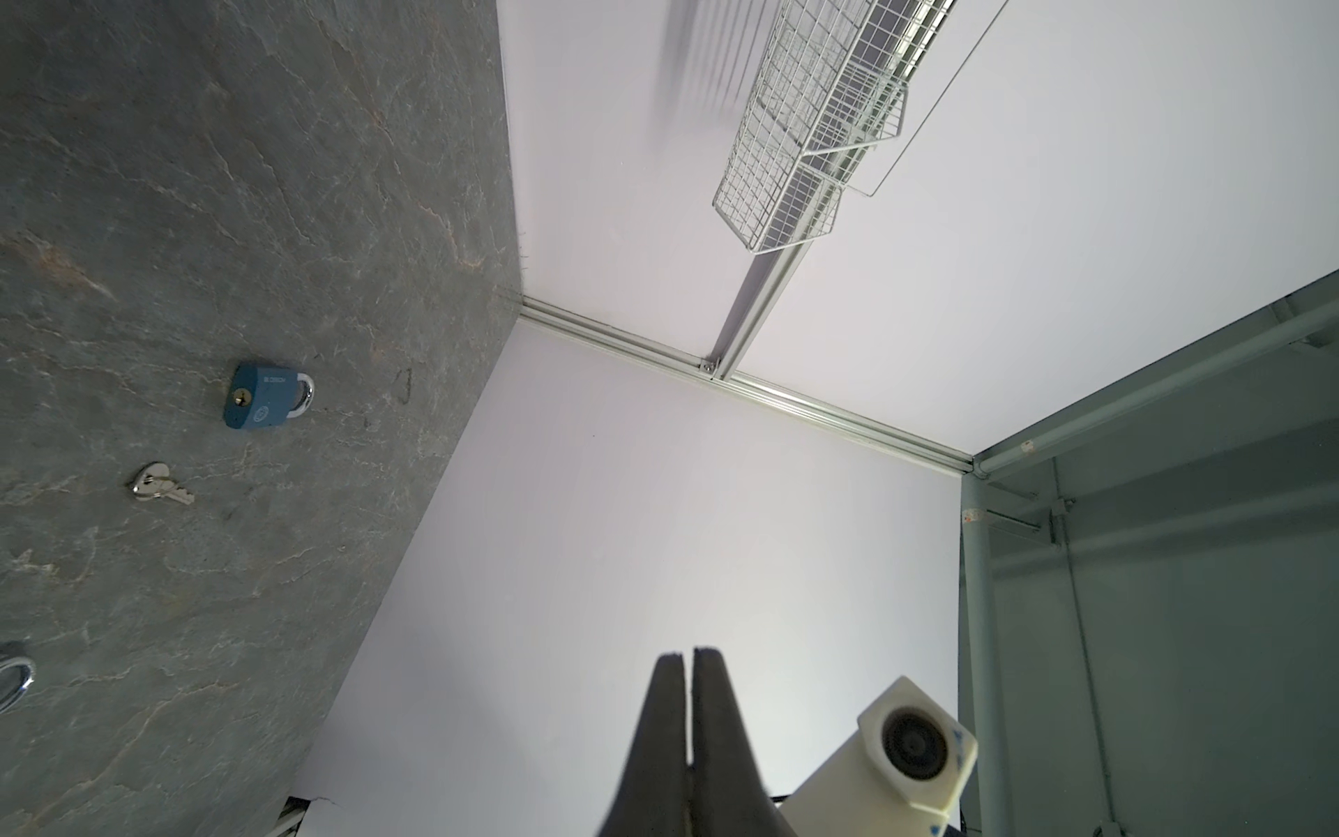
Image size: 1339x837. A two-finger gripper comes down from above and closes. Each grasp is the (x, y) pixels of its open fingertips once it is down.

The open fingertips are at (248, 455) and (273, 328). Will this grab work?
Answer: Yes

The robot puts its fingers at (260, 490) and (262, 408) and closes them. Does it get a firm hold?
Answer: No

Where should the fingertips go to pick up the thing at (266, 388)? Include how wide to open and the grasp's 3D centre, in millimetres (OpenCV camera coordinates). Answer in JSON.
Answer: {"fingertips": [[261, 435], [285, 350]], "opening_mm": 56, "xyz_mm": [-272, -12, 315]}

